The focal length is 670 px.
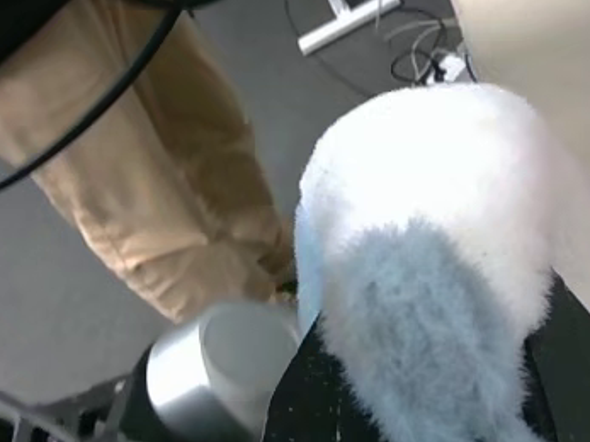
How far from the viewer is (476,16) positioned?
9.90 inches

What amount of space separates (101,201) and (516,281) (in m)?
0.77

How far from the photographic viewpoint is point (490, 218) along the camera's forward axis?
0.233 feet

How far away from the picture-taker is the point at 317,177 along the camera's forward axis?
3.50 inches

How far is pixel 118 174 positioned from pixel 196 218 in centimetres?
13.7

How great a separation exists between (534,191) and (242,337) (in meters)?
0.30

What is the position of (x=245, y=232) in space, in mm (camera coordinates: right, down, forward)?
(-74, 17, 1058)

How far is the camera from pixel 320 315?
0.07m

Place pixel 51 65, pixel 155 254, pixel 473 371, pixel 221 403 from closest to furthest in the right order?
pixel 473 371, pixel 221 403, pixel 51 65, pixel 155 254

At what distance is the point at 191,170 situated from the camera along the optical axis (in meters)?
0.96

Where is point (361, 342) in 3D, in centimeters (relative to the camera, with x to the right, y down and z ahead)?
(0.7, 1.2, 6.6)

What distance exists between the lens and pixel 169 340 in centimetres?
36.7

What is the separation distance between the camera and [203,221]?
0.90 m

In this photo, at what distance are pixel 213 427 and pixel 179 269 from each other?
576mm

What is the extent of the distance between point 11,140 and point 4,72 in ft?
0.26

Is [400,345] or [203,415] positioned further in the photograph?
[203,415]

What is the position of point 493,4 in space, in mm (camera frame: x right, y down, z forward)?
(77, -84, 252)

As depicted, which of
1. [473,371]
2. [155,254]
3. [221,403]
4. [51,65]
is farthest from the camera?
[155,254]

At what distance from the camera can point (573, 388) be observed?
0.06m

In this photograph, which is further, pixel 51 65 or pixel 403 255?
pixel 51 65

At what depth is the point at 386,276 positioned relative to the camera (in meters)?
0.07

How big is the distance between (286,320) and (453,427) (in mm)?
322

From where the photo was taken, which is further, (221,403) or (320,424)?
(221,403)
